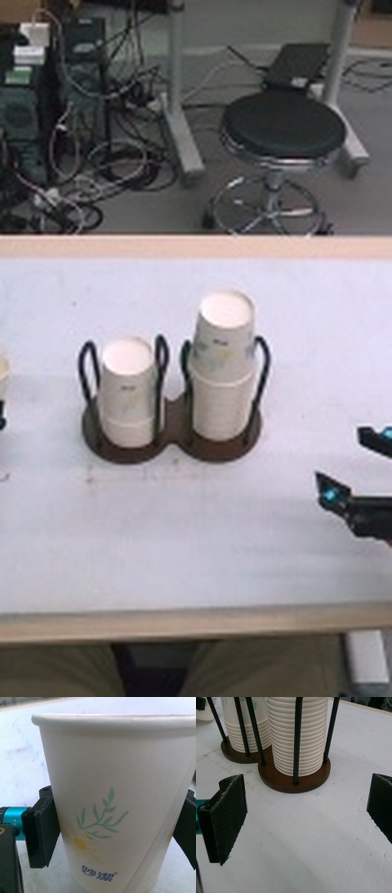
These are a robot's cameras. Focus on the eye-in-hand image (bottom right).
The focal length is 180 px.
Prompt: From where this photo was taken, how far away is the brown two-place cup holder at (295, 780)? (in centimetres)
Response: 22.7 cm

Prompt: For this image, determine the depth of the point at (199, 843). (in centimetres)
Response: 18.7 cm

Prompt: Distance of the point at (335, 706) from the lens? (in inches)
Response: 8.2 in

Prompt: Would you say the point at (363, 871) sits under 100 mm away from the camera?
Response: no

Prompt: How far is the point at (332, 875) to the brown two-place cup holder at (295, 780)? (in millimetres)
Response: 117 mm

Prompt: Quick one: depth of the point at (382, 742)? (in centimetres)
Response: 32.2 cm

